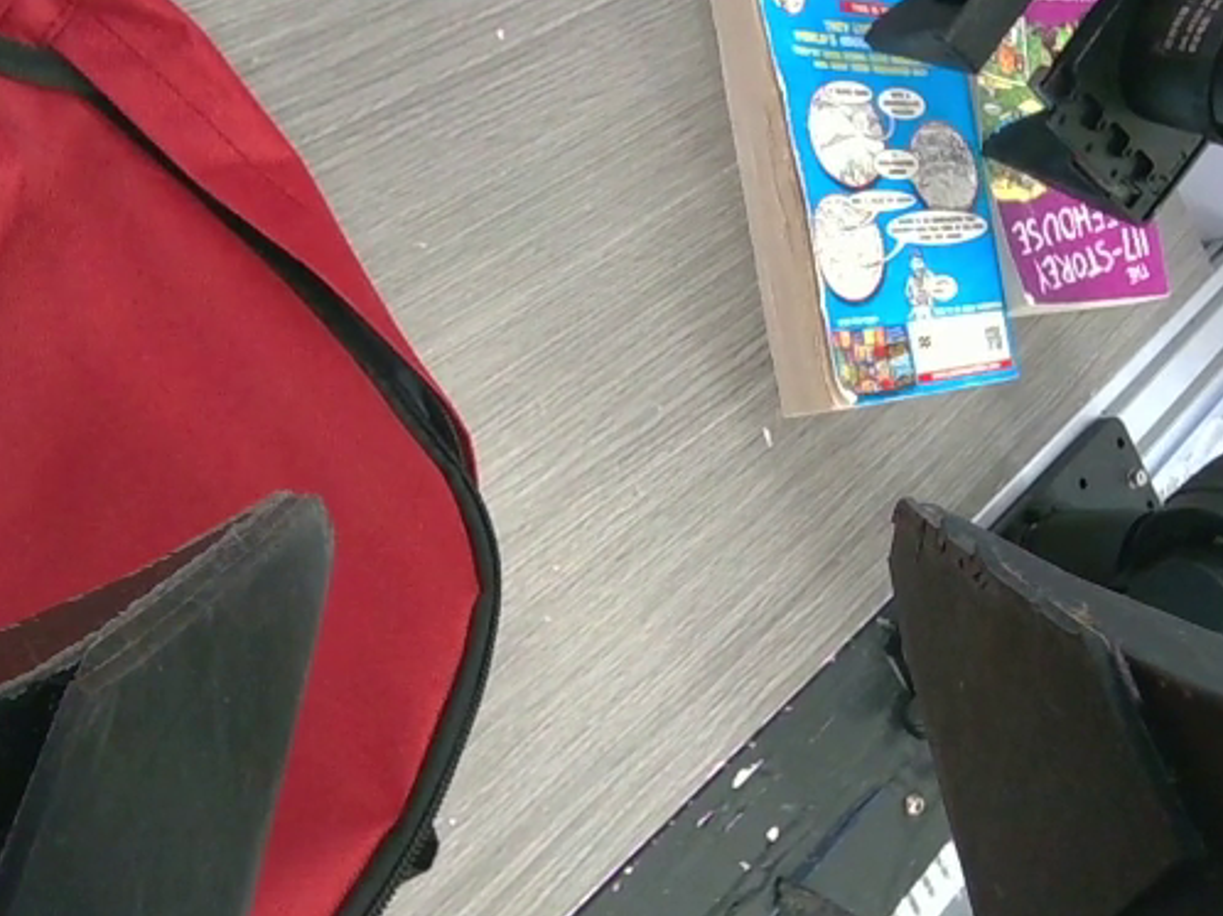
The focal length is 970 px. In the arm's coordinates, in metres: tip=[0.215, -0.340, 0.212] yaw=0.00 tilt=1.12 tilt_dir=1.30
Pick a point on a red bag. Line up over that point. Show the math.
Red bag: at (124, 332)
Where the gripper would land: (397, 537)
Gap right in the picture ≈ -0.066 m
Gap up in the picture ≈ 0.056 m
Picture right, in the arm's axes = (cos(yaw), sin(yaw)) = (cos(0.00), sin(0.00)) = (1.000, 0.000)
Picture up, in the arm's axes = (-sin(yaw), cos(yaw)) = (0.000, 1.000)
Move = gap right · picture right + gap up · picture up = -0.066 · (1.000, 0.000) + 0.056 · (0.000, 1.000) = (-0.066, 0.056) m
New position = tip + move = (0.215, -0.340) + (-0.066, 0.056) = (0.149, -0.284) m
Length of the move = √((-0.066)² + 0.056²) = 0.087 m
Lined up to begin with (within 0.02 m)? 0.087 ≥ 0.02, so no
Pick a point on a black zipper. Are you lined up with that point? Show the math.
Black zipper: at (408, 394)
Where the gripper would land: (397, 537)
Gap right in the picture ≈ 0.008 m
Gap up in the picture ≈ 0.041 m
Picture right, in the arm's axes = (cos(yaw), sin(yaw)) = (cos(0.00), sin(0.00)) = (1.000, 0.000)
Picture up, in the arm's axes = (-sin(yaw), cos(yaw)) = (0.000, 1.000)
Move = gap right · picture right + gap up · picture up = 0.008 · (1.000, 0.000) + 0.041 · (0.000, 1.000) = (0.008, 0.041) m
New position = tip + move = (0.215, -0.340) + (0.008, 0.041) = (0.223, -0.299) m
Length of the move = √(0.008² + 0.041²) = 0.042 m
Lined up (within 0.02 m)? 0.042 ≥ 0.02, so no
